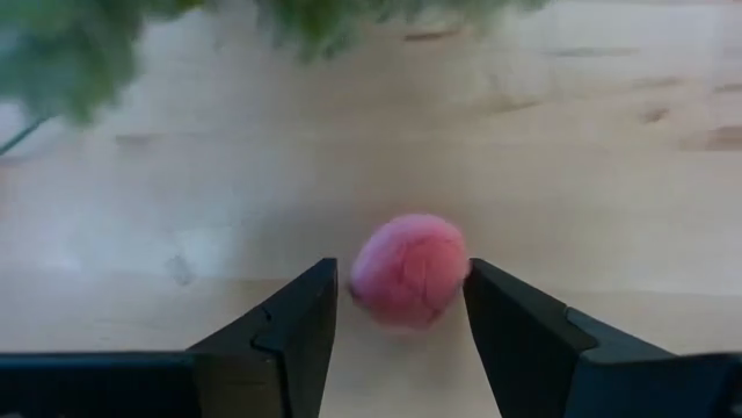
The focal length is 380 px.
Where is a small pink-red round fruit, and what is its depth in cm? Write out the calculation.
Position in the image: (409, 269)
Opposite edges: (381, 320), (439, 217)
Size in pixels = sqrt((439 - 381)^2 + (320 - 217)^2) = 118 px
Physical size ≈ 3.4 cm
Depth = focal length * physical size / size in pixels = 380 * 3.4 / 118 = 10.9 cm
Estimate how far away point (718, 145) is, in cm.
11.4
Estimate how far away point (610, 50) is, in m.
0.114
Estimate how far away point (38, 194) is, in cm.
12.4
